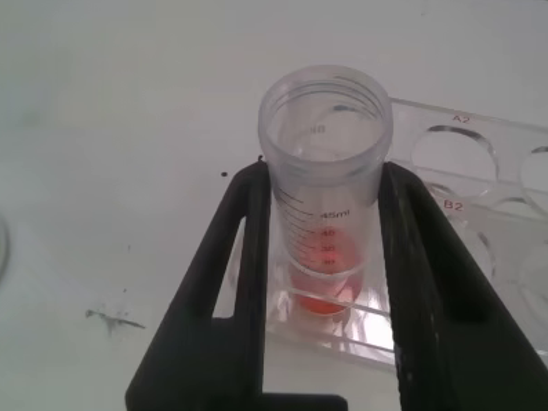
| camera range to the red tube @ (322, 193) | 118 mm |
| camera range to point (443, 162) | 228 mm |
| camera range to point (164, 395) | 68 mm |
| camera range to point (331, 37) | 271 mm |
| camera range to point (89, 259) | 212 mm |
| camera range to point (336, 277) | 154 mm |
